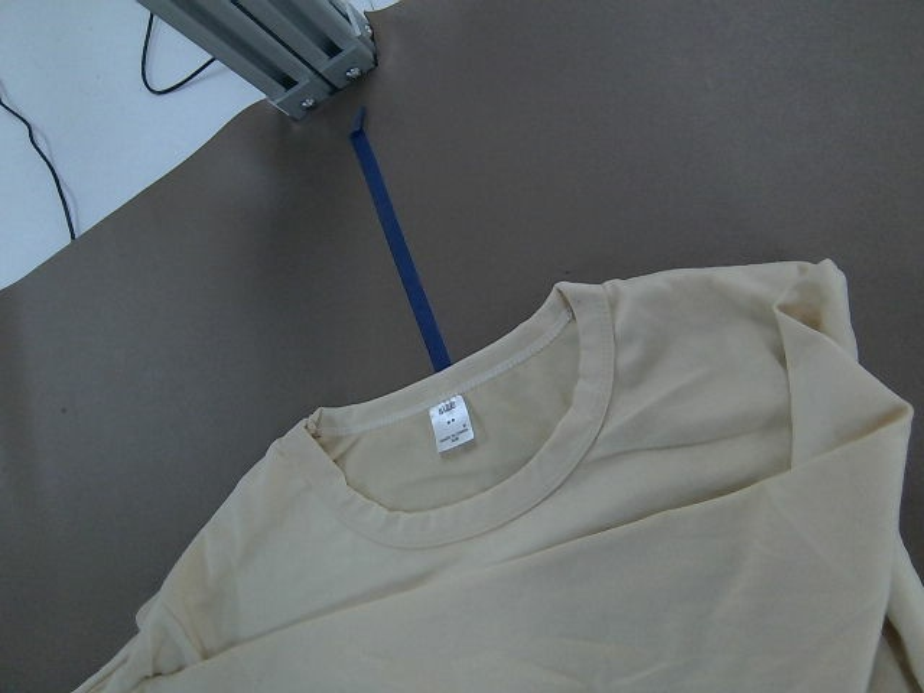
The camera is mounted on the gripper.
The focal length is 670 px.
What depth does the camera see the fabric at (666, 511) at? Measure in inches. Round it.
Around 11 in.
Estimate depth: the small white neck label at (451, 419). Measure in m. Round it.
The depth is 0.34 m.
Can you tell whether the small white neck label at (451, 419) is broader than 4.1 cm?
No
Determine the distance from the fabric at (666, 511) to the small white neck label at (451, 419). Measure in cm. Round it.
It comes to 11 cm.
